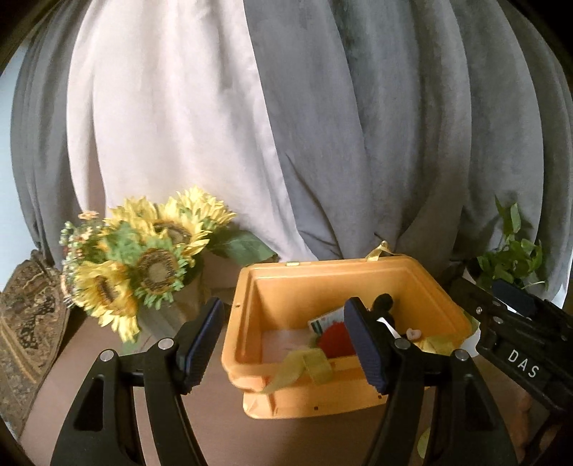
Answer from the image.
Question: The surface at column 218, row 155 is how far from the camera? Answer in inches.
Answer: Around 12.0 in

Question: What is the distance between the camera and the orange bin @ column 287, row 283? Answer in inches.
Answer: Around 13.4 in

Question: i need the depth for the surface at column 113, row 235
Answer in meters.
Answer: Around 0.189 m

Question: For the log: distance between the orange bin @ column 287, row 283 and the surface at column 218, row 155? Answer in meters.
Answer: Around 0.225 m

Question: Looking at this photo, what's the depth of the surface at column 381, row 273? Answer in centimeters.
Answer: Around 34.0 cm

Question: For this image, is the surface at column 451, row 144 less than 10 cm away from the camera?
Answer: No

